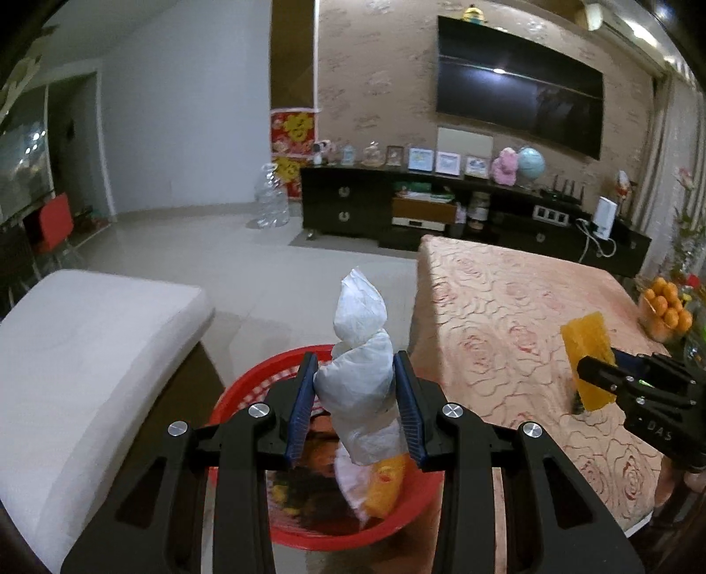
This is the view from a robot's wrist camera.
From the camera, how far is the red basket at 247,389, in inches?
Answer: 10.0 in
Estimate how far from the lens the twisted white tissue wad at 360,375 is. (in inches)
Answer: 4.1 in
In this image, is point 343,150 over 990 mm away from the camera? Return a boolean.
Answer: True
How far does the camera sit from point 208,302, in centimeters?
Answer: 46.2 cm
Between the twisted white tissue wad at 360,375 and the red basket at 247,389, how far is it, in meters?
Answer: 0.198 m
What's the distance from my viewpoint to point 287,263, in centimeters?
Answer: 138.1 cm
